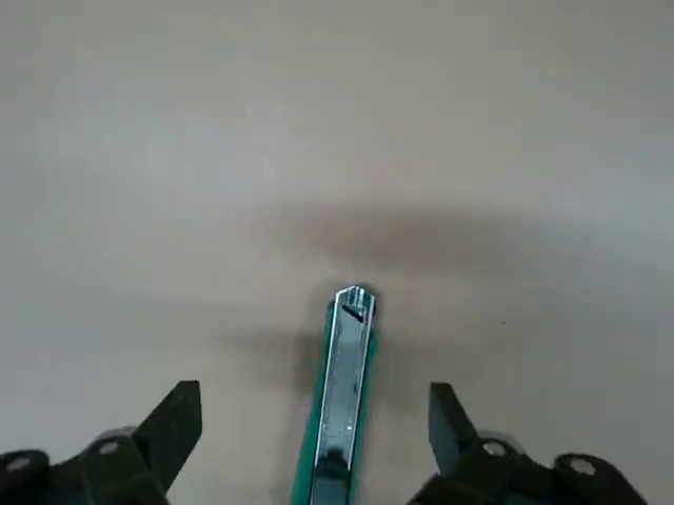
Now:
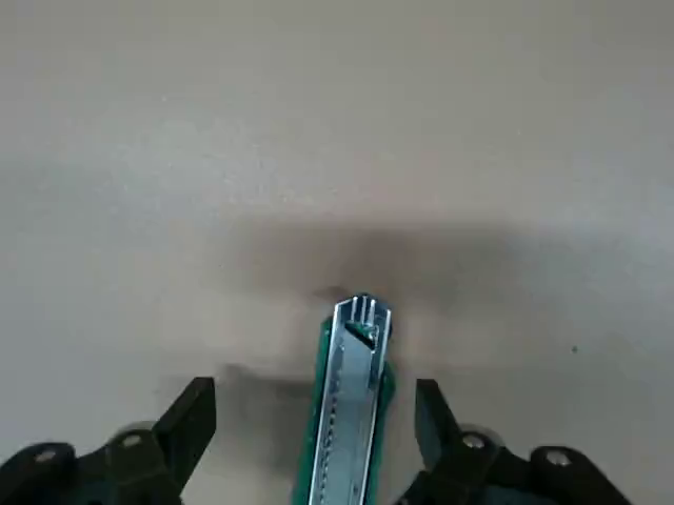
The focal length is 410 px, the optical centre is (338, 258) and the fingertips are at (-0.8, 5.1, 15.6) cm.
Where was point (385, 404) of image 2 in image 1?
[370, 359]
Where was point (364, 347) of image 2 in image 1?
[356, 321]
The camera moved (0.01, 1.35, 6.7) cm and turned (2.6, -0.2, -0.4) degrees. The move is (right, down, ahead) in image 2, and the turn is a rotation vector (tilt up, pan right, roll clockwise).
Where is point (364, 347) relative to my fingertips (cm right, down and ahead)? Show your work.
In image 1: (356, 321)
Lens distortion: small
With the camera's turn undone = (356, 321) rotated by (-2.6, 0.2, 0.4) degrees = (357, 340)
Shift in x = 357 - 364 = -7 px, too small to triangulate
Depth ≈ 15.1 cm
Right of the camera = (x - centre x) * depth / focal length = (364 - 338) * 15.1 / 410 = 1.0 cm
Down from the camera = (y - centre y) * depth / focal length = (347 - 258) * 15.1 / 410 = 3.3 cm
From the fingertips = (right, down, depth) - fingertips = (1.0, 3.3, 15.1) - (-0.8, 5.1, 15.6) = (1.8, -1.8, -0.5) cm
Is that point where the fingertips would close? no
